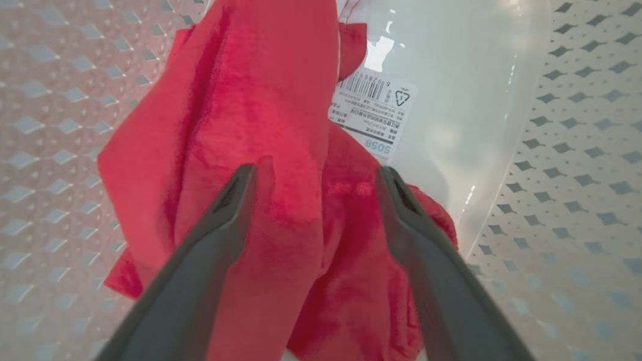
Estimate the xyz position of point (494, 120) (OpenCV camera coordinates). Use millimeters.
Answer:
(109, -38, 189)

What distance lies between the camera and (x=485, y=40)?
178 mm

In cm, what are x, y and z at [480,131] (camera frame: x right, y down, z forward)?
(10.1, -3.1, 19.1)

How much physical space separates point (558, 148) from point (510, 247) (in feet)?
0.209

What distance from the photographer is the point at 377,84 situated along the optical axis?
0.603 feet

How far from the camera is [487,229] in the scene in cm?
20.4

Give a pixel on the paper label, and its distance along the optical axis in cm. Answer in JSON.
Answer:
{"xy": [374, 114], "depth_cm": 18.7}

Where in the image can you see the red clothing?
[260, 89]

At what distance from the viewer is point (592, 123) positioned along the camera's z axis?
0.148 m

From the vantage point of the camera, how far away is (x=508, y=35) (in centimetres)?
17.7

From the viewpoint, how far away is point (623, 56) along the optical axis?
0.135 metres

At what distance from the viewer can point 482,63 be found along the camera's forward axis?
0.181 m

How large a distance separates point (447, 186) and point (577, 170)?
6.8 cm

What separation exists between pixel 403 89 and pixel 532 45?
8.1 cm

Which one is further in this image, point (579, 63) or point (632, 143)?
point (579, 63)

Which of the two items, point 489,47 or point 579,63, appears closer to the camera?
point 579,63

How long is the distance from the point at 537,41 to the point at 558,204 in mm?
98

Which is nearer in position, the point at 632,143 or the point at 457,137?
the point at 632,143

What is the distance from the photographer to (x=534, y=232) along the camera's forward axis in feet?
0.563
